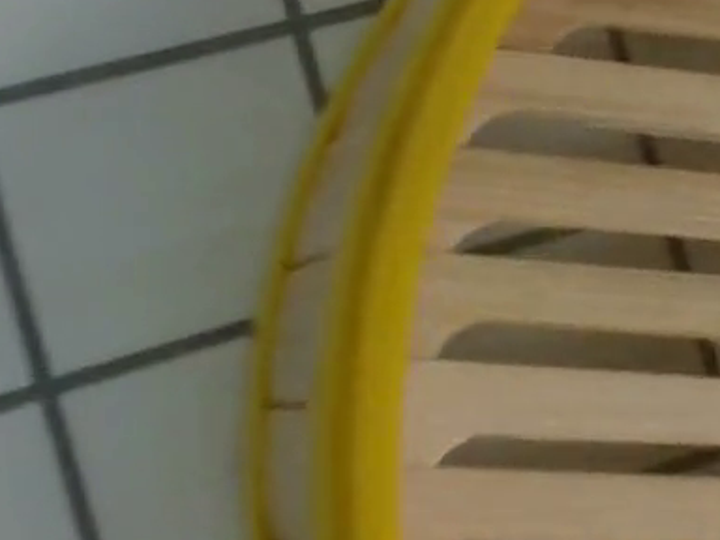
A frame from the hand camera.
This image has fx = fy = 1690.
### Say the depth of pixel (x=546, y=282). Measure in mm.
224

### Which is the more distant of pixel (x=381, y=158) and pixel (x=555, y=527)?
pixel (x=555, y=527)

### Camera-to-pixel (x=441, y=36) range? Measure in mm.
188

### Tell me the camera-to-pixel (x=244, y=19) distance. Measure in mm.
248

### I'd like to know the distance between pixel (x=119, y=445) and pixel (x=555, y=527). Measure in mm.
62

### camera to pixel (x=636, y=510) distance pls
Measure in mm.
224

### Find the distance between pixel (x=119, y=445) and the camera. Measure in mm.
238

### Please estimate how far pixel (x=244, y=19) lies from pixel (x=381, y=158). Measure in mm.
69

